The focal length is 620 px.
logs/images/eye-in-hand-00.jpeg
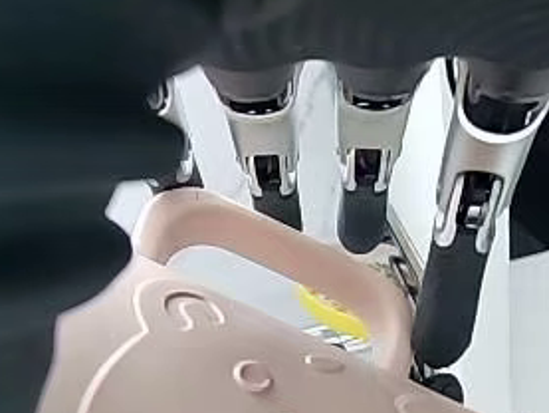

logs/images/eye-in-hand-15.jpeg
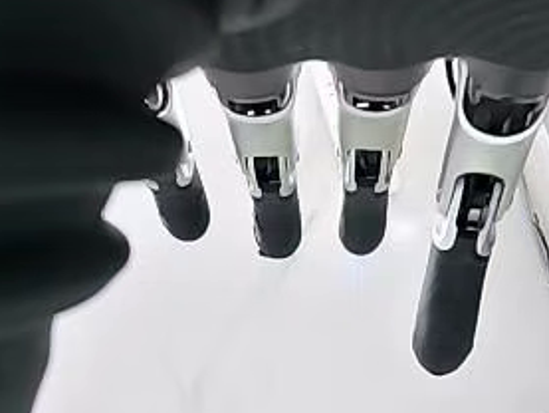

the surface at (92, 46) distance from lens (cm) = 5.8
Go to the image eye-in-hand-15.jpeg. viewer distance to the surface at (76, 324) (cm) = 94.0
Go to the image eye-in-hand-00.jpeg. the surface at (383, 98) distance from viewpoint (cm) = 13.7
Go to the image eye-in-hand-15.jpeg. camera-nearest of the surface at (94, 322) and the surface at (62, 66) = surface at (62, 66)
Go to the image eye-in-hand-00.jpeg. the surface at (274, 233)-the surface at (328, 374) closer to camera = surface at (328, 374)
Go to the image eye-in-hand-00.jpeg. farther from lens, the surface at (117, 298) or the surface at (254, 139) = surface at (254, 139)
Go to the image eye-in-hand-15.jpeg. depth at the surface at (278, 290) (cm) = 85.9
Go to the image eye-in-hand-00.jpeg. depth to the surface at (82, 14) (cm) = 5.2
